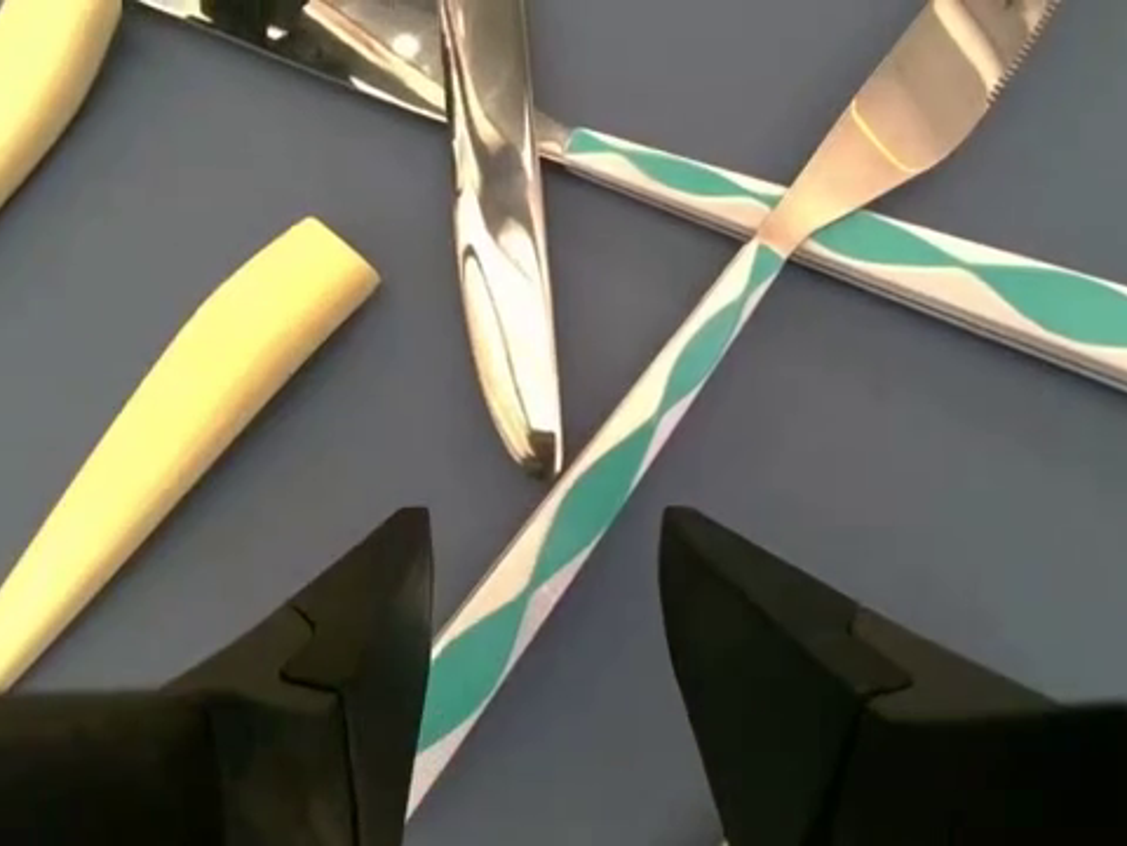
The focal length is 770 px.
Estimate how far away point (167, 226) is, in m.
0.149
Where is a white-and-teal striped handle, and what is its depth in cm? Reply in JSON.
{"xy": [487, 635], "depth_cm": 12.7}
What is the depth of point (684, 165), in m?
0.135
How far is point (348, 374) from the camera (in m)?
0.141
